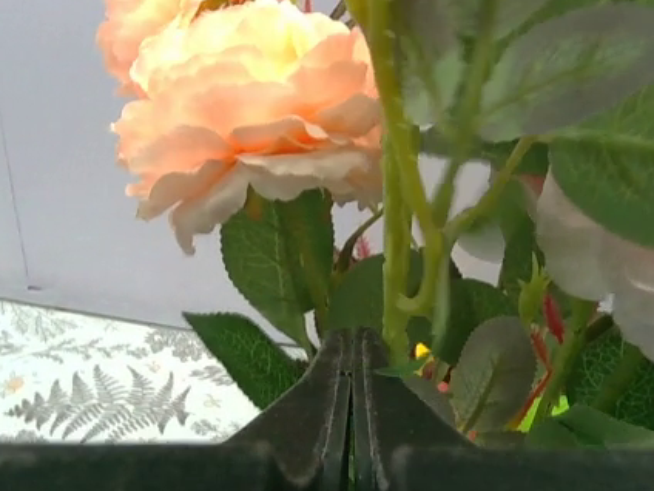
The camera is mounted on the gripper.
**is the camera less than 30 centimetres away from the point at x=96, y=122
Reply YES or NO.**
NO

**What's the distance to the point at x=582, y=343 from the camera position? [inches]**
6.1 inches

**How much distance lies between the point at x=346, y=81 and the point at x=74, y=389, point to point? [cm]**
51.9 centimetres

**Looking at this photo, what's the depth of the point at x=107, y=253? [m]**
0.647 metres

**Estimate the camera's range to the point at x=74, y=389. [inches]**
22.4 inches

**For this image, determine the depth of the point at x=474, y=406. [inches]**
6.8 inches

